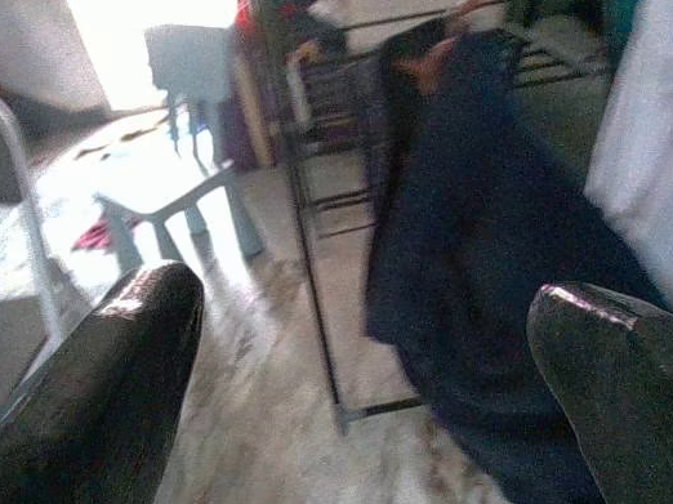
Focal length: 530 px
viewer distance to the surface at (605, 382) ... 0.079 m.
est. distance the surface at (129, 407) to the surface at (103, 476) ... 0.009 m.
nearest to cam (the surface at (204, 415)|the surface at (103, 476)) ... The surface at (103, 476).
